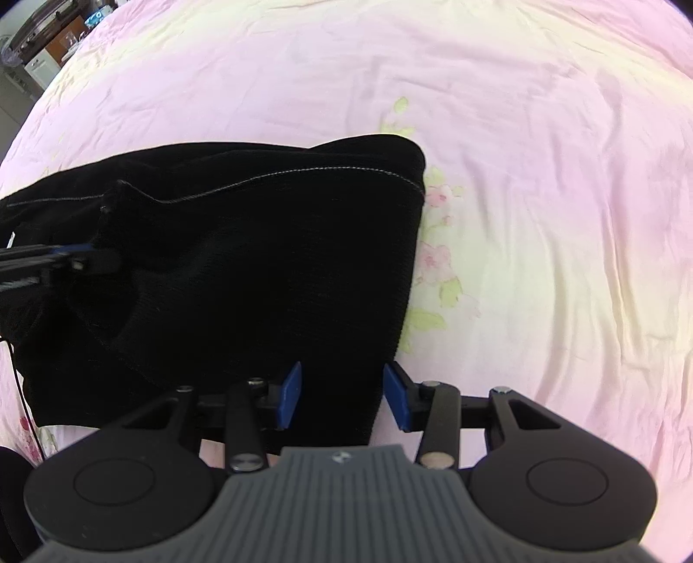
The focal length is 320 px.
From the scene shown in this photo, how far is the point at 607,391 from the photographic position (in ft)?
0.564

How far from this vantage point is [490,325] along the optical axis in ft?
0.664

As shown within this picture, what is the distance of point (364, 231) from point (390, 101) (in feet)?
0.631

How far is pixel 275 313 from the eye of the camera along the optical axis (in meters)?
0.160

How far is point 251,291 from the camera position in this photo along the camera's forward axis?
0.533ft

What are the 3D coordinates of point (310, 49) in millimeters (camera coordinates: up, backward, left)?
(300, -316, 38)

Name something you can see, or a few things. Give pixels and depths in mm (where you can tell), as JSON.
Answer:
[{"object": "thin cable", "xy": [17, 381]}, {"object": "pants", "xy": [259, 259], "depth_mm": 162}, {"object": "pink floral sheet", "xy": [541, 216], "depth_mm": 217}]

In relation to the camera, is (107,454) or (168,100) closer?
(107,454)

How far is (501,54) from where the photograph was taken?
27.3 cm

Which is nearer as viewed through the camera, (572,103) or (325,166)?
(325,166)

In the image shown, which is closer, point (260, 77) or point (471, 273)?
point (471, 273)

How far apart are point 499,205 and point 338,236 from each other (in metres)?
0.147

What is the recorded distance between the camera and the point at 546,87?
253 mm

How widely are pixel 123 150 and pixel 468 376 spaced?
0.464 metres

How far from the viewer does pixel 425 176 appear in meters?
0.242

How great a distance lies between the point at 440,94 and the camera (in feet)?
0.874

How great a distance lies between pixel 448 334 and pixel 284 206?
0.433 feet

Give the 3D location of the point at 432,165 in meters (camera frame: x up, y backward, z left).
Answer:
(0.104, -0.244, -0.076)
